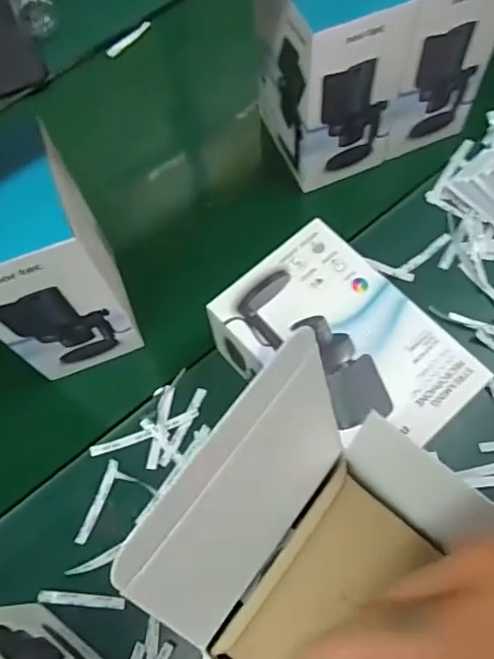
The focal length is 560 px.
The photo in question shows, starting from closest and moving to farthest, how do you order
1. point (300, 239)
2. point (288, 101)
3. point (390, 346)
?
1. point (390, 346)
2. point (300, 239)
3. point (288, 101)

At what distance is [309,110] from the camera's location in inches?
24.12

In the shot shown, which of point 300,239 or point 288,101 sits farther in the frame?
point 288,101

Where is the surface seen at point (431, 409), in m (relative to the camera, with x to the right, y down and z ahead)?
(0.163, 0.071, 0.488)

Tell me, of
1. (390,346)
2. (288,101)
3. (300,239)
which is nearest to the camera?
(390,346)

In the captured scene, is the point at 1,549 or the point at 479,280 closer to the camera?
the point at 1,549

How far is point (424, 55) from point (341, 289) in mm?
287

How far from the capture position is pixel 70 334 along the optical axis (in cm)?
58.0

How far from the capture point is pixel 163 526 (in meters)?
0.232

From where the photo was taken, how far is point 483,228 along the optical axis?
68.8cm

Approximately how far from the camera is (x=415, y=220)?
2.289 ft

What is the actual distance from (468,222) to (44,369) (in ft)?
1.727

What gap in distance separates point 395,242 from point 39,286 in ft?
1.379

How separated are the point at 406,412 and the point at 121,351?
1.077ft

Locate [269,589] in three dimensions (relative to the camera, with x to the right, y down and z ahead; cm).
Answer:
(1.3, 15.5, 32.7)

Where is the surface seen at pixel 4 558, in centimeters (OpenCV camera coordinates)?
(-25.3, 23.9, 57.8)

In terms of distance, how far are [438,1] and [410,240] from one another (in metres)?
0.251

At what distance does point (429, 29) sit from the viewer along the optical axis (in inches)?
22.89

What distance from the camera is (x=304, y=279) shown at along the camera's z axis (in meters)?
0.545

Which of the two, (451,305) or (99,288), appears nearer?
(99,288)

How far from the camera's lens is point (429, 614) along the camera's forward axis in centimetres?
18.2

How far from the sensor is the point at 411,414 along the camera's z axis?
0.483m

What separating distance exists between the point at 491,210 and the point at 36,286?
0.529 m
